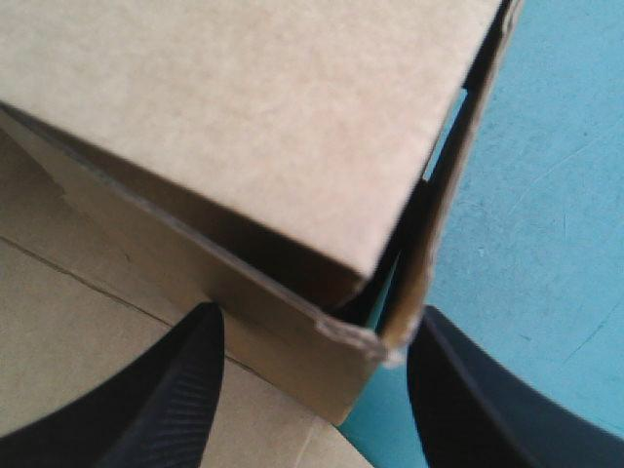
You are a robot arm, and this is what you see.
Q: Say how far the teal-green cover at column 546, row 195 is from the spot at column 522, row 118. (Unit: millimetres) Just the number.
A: 48
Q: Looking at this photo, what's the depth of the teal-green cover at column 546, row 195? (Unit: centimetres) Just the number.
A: 26.7
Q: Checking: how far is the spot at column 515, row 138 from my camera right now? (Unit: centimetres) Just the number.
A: 27.7
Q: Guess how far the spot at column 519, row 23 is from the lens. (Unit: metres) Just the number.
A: 0.297
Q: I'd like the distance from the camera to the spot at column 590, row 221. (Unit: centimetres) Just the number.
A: 26.1
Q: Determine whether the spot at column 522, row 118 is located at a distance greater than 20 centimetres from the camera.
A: yes
